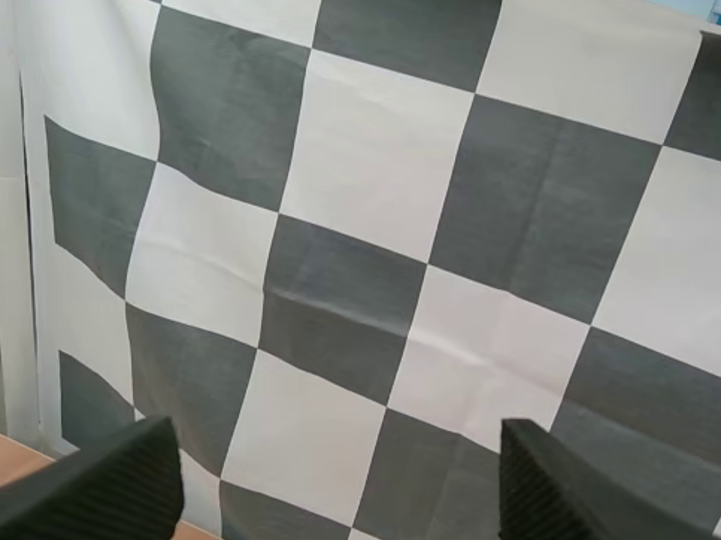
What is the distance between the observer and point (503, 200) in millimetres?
474

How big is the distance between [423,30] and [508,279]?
217 millimetres

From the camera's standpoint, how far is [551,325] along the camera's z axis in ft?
1.59

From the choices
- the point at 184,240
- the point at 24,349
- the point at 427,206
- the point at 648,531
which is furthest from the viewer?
the point at 24,349

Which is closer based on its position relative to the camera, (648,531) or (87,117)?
(648,531)

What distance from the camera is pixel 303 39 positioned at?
50.8cm

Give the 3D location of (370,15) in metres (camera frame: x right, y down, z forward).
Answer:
(0.009, -0.210, 0.480)

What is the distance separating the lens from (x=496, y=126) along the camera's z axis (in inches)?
18.15

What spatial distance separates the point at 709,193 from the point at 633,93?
0.09 metres

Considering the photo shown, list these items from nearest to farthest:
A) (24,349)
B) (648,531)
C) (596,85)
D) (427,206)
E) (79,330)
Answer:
(648,531) < (596,85) < (427,206) < (79,330) < (24,349)

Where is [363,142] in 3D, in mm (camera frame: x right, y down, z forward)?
(3, -111, 510)

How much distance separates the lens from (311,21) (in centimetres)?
50.2

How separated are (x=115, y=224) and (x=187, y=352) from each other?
6.29 inches

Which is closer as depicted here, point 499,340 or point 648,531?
point 648,531

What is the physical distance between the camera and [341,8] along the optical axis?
0.49 meters

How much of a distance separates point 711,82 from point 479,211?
0.19 metres

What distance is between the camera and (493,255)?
49.1 centimetres

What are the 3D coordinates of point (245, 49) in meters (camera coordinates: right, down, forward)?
(-0.102, -0.197, 0.530)

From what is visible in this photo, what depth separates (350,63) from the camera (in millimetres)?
497

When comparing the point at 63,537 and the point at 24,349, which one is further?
the point at 24,349

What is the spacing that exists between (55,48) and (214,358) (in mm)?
355

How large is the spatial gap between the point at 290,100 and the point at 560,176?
0.25m

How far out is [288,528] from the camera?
65.1cm
